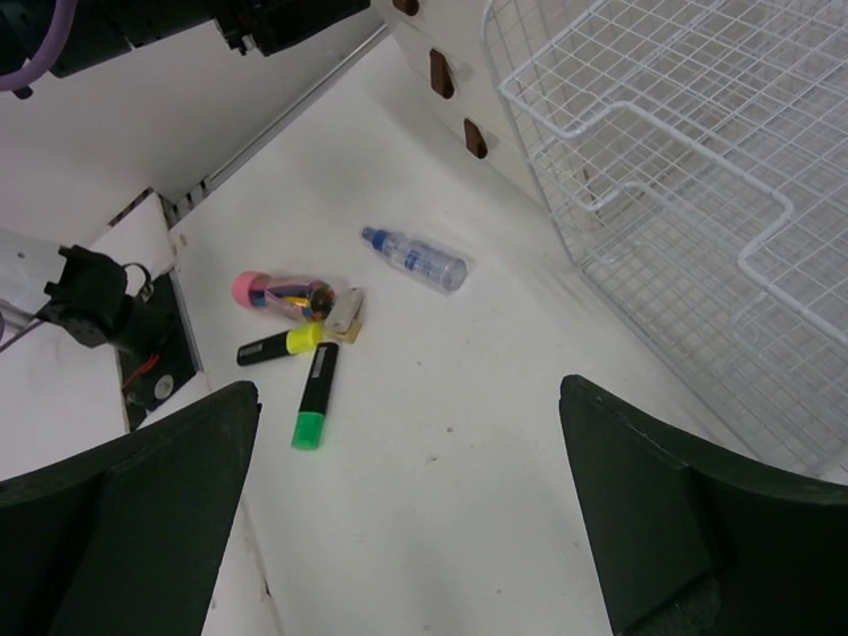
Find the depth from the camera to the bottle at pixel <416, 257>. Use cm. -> 50.5 centimetres
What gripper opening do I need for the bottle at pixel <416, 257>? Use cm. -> 3.5 centimetres
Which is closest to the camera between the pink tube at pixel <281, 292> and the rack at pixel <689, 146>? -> The rack
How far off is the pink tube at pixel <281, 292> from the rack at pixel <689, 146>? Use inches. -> 16.1 inches
